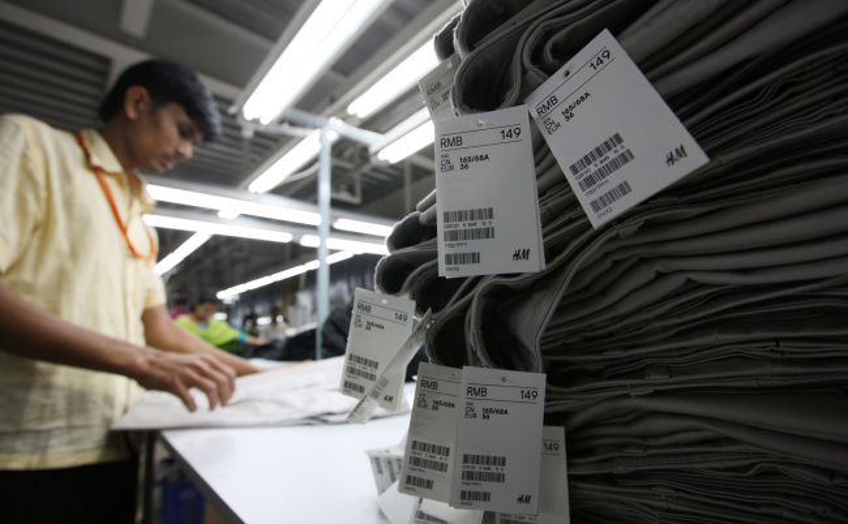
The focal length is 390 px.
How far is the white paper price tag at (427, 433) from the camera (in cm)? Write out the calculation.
Endpoints: (442, 365), (422, 498)
Physical size ~ 12.6 cm
Size in the image = sqrt((442 - 422)**2 + (498 - 365)**2) = 134 px
Depth = focal length * physical size / size in the image = 390 * 12.6 / 134 = 36.7 cm
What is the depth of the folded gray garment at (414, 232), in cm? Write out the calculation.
Endpoints: (386, 240), (435, 223)
Physical size ~ 5.6 cm
Size in the image = sqrt((435 - 386)**2 + (240 - 223)**2) = 52 px
Depth = focal length * physical size / size in the image = 390 * 5.6 / 52 = 42.0 cm
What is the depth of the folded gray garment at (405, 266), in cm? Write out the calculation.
Endpoints: (380, 291), (435, 238)
Physical size ~ 8.2 cm
Size in the image = sqrt((435 - 380)**2 + (291 - 238)**2) = 76 px
Depth = focal length * physical size / size in the image = 390 * 8.2 / 76 = 42.1 cm
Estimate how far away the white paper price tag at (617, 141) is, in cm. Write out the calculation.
Endpoints: (570, 59), (652, 196)
Physical size ~ 10.7 cm
Size in the image = sqrt((652 - 570)**2 + (196 - 59)**2) = 160 px
Depth = focal length * physical size / size in the image = 390 * 10.7 / 160 = 26.1 cm
